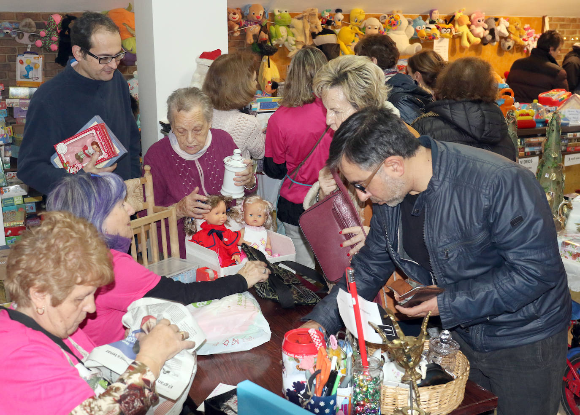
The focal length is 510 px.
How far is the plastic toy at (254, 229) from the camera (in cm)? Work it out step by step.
Edge pixels: (257, 195), (256, 249)
Physical size ≈ 29.5 cm
Apparent size = sqrt((257 - 256)^2 + (249 - 195)^2) = 54 px
Depth = focal length * physical size / apparent size = 510 * 29.5 / 54 = 278.6 cm
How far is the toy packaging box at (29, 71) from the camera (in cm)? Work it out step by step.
Edge pixels: (29, 52), (29, 86)
Physical size ≈ 34.6 cm
Apparent size = 86 - 52 = 34 px
Depth = focal length * physical size / apparent size = 510 * 34.6 / 34 = 519.0 cm
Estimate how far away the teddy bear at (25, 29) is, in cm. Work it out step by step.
Edge pixels: (28, 17), (28, 45)
Physical size ≈ 27.8 cm
Apparent size = 45 - 17 = 28 px
Depth = focal length * physical size / apparent size = 510 * 27.8 / 28 = 506.4 cm
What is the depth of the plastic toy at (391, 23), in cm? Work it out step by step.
Edge pixels: (381, 21), (400, 17)
Physical size ≈ 27.4 cm
Apparent size = sqrt((400 - 381)^2 + (21 - 17)^2) = 19 px
Depth = focal length * physical size / apparent size = 510 * 27.4 / 19 = 735.5 cm
